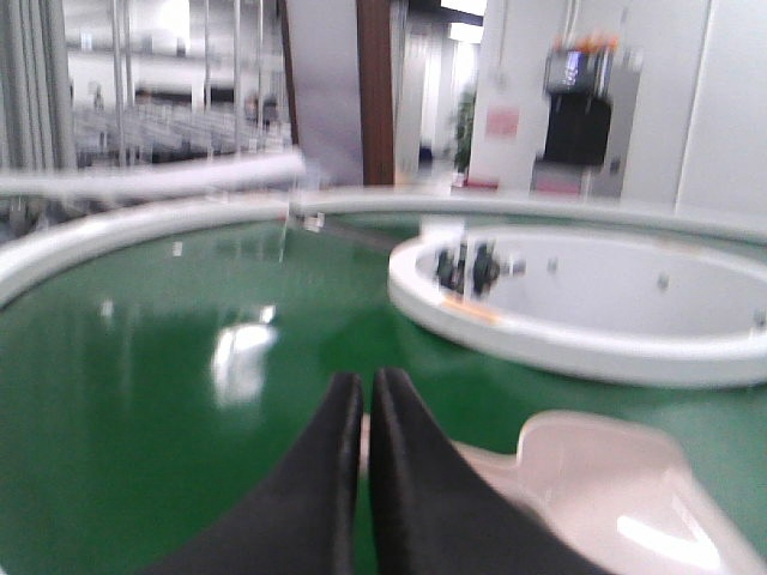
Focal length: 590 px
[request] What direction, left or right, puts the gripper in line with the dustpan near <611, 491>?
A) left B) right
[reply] B
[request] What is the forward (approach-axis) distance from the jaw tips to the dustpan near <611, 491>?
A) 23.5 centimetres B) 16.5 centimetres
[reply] A
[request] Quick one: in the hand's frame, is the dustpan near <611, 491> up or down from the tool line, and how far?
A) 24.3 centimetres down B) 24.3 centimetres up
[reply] A
